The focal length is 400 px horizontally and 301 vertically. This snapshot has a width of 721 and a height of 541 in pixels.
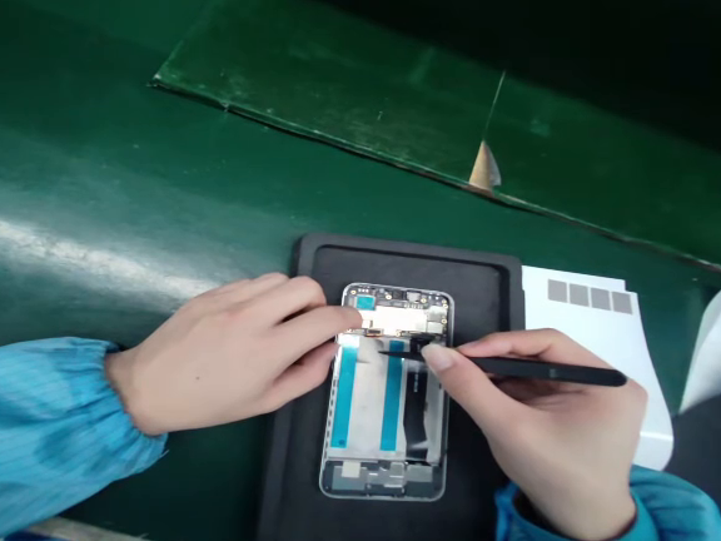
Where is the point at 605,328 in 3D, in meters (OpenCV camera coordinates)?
(0.172, 0.054, 0.332)

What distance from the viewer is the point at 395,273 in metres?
0.278

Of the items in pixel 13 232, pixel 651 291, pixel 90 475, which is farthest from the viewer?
pixel 651 291

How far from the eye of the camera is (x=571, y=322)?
0.323 meters

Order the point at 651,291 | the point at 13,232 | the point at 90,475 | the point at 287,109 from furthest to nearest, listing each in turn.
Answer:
the point at 651,291 > the point at 287,109 > the point at 13,232 > the point at 90,475

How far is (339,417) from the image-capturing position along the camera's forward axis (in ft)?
0.809

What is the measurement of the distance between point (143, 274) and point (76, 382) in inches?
3.71

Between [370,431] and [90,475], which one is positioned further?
[370,431]

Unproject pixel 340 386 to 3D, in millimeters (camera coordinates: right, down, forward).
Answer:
(-15, 93, 249)

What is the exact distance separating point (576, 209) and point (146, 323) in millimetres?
334

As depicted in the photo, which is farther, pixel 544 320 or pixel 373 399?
pixel 544 320

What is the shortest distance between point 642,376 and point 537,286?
10.1cm

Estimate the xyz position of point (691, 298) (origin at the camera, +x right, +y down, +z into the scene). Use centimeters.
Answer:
(25.9, 2.7, 38.1)

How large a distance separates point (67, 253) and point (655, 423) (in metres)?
0.408

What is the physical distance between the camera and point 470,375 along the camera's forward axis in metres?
0.219

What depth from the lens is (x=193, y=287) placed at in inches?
9.46

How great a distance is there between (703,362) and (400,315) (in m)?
0.254

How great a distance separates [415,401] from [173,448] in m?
0.149

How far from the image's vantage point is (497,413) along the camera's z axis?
210 millimetres

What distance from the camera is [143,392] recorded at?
0.574 feet

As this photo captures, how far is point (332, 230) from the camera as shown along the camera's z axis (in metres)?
0.280

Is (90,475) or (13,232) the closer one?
(90,475)

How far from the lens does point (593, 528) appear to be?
208mm
